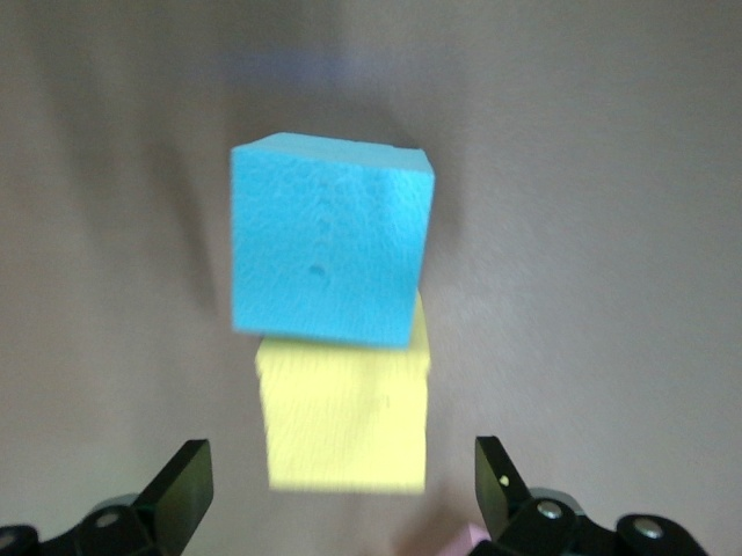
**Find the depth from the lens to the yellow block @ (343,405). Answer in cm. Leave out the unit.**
15.6

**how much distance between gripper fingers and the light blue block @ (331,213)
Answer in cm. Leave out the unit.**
8.5

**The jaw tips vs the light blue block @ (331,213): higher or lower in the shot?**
lower

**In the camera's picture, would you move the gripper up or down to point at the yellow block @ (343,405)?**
up

